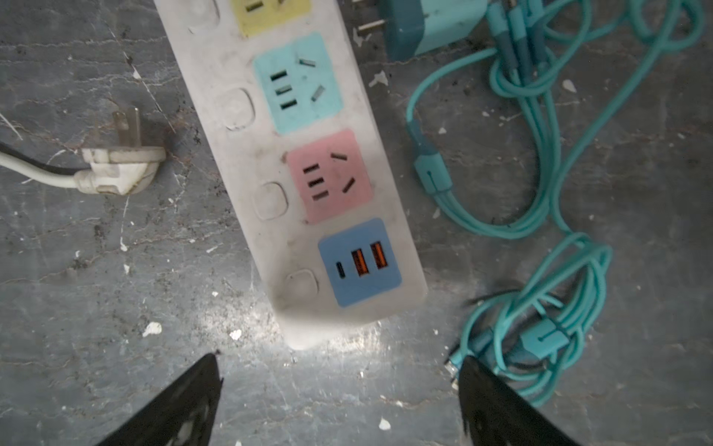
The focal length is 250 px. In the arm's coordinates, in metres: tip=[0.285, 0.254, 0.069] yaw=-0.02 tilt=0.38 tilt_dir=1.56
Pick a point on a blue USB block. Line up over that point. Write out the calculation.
Blue USB block: pixel (357, 253)
Going straight down, the gripper lands at: (339, 322)
Error right in the picture ≈ 0.009 m
Error up in the picture ≈ 0.034 m
Picture right, in the arm's axes = (cos(yaw), sin(yaw)) = (cos(-0.02), sin(-0.02)) = (1.000, -0.020)
Picture up, in the arm's axes = (-sin(yaw), cos(yaw)) = (0.020, 1.000)
Move = error right · picture right + error up · picture up = 0.009 · (1.000, -0.020) + 0.034 · (0.020, 1.000) = (0.010, 0.034) m
Goal = tip + move = (0.285, 0.254) + (0.010, 0.034) = (0.295, 0.288) m
Distance to move = √(0.010² + 0.034²) = 0.035 m
Lined up to begin with (within 0.02 m)? 0.035 ≥ 0.02, so no
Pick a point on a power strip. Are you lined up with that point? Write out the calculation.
Power strip: pixel (266, 56)
Going straight down, the gripper lands at: (339, 322)
Error right in the picture ≈ -0.034 m
Error up in the picture ≈ 0.120 m
Picture right, in the arm's axes = (cos(yaw), sin(yaw)) = (cos(-0.02), sin(-0.02)) = (1.000, -0.020)
Picture up, in the arm's axes = (-sin(yaw), cos(yaw)) = (0.020, 1.000)
Move = error right · picture right + error up · picture up = -0.034 · (1.000, -0.020) + 0.120 · (0.020, 1.000) = (-0.032, 0.121) m
Goal = tip + move = (0.285, 0.254) + (-0.032, 0.121) = (0.253, 0.375) m
Distance to move = √((-0.032)² + 0.121²) = 0.125 m
Lined up (within 0.02 m)? 0.125 ≥ 0.02, so no
